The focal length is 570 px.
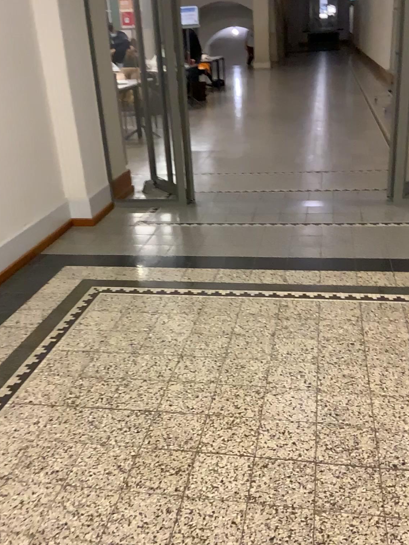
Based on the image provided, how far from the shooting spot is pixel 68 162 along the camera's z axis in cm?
428

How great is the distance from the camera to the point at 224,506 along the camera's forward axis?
175 cm

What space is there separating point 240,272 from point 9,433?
1657 mm

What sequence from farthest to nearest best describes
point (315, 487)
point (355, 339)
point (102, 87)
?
point (102, 87)
point (355, 339)
point (315, 487)

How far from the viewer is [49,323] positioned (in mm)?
2920

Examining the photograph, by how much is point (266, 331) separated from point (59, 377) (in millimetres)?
961

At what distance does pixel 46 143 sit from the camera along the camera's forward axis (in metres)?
4.19

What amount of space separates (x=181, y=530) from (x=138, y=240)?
2546 millimetres

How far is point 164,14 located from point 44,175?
1.55 meters

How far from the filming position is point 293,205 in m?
4.46

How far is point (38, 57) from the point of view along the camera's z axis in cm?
398

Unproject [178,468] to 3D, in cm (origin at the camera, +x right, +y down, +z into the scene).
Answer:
(-9, 65, 191)

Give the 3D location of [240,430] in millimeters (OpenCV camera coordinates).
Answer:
(128, 568, 2065)

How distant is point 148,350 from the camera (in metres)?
2.62

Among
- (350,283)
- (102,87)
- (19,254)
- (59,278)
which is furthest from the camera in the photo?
(102,87)

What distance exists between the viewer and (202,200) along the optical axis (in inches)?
185

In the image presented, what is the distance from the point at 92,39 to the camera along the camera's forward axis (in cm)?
448

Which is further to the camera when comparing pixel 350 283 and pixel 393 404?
pixel 350 283

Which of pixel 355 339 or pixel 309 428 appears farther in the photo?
pixel 355 339

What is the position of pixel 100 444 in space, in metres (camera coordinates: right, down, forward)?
(-0.37, 0.61, 2.04)

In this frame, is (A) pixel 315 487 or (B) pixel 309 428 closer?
(A) pixel 315 487

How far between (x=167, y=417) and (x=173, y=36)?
10.7 ft

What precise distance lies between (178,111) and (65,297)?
6.59ft
